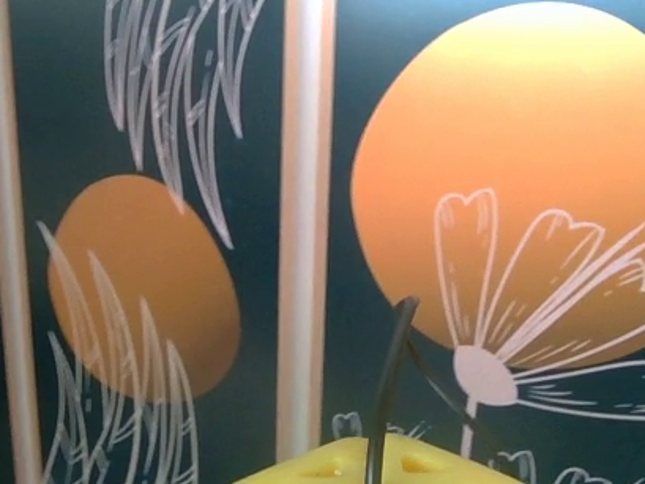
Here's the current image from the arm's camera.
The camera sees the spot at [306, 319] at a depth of 53.4 cm.
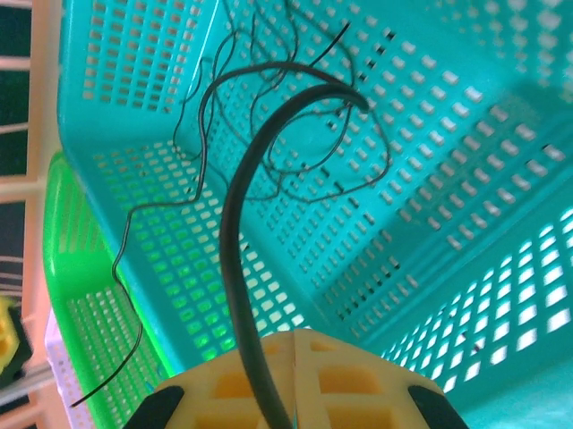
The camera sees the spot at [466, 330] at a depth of 14.1 cm.
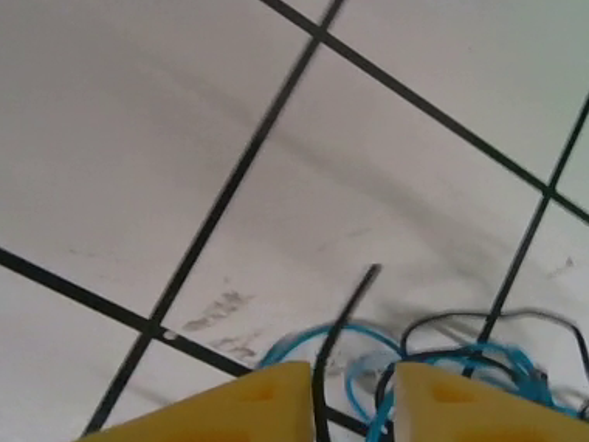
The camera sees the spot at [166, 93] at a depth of 17.5 cm.
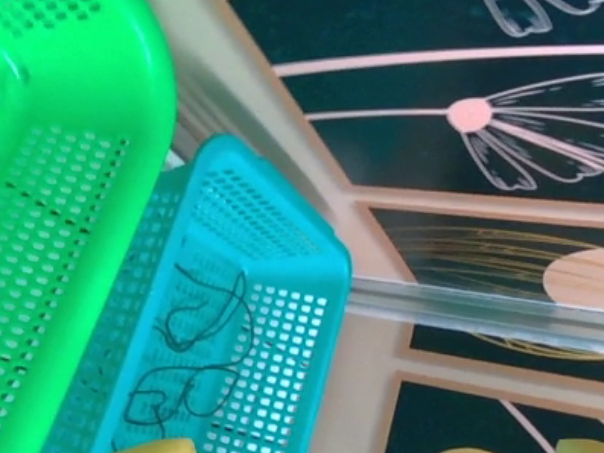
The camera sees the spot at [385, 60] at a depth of 38.9 cm.
